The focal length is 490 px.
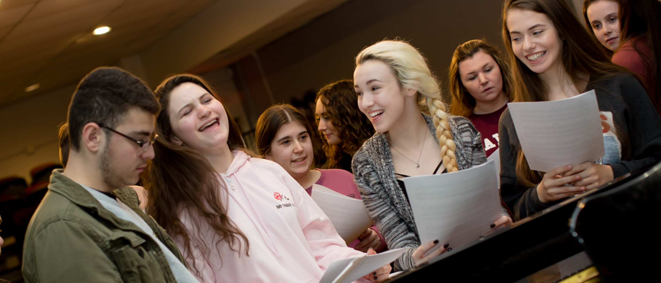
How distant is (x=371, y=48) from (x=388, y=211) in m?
0.67

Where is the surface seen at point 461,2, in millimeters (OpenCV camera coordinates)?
(1340, -1417, 5023)

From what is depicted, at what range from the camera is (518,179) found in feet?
5.96

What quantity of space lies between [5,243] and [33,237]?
7.99 metres

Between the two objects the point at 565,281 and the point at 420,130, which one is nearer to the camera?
the point at 565,281

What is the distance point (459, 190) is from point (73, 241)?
932mm

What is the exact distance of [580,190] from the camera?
154 cm

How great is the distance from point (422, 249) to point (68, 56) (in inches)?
246

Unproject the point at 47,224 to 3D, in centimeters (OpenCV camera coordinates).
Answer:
(-64, 19, 112)

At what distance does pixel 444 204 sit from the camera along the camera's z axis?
4.23 ft

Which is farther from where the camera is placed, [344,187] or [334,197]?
[344,187]

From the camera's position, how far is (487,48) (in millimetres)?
3062

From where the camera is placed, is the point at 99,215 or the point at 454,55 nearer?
the point at 99,215

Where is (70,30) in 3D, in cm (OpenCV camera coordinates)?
(-279, -119, 526)

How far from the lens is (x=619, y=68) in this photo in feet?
5.75

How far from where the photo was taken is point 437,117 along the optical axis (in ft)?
6.57

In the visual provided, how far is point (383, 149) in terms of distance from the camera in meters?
2.03

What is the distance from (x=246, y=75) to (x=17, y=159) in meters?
4.37

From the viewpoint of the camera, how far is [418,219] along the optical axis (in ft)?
4.37

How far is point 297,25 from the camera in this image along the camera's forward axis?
669 cm

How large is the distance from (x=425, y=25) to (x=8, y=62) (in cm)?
477

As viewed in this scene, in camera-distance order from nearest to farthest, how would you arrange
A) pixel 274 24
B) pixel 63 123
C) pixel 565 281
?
pixel 565 281 < pixel 63 123 < pixel 274 24

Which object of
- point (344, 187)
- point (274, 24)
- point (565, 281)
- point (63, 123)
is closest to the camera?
point (565, 281)
